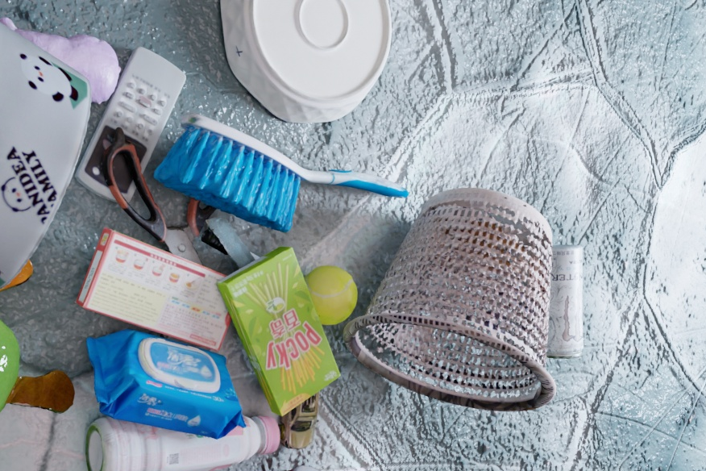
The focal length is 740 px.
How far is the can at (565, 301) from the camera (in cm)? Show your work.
Edges: (565, 245), (565, 358)
Real span across the view ≈ 14.8 cm
Apparent span = 358 - 245 = 113 px
Distance = focal length · real span / apparent span = 740 · 14.8 / 113 = 96.9 cm
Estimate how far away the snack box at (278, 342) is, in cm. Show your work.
Edges: (253, 261), (309, 397)
Real span across the view ≈ 15.2 cm
Apparent span = √((309 - 253)² + (397 - 261)²) = 147 px
Distance = focal length · real span / apparent span = 740 · 15.2 / 147 = 76.5 cm
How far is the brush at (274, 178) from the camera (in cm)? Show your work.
Edges: (186, 119), (406, 196)
Real span across the view ≈ 24.6 cm
Apparent span = √((406 - 186)² + (196 - 119)²) = 233 px
Distance = focal length · real span / apparent span = 740 · 24.6 / 233 = 78.1 cm
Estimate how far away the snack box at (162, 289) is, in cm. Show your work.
Edges: (89, 265), (230, 317)
Real span across the view ≈ 14.6 cm
Apparent span = √((230 - 89)² + (317 - 265)²) = 150 px
Distance = focal length · real span / apparent span = 740 · 14.6 / 150 = 72.0 cm
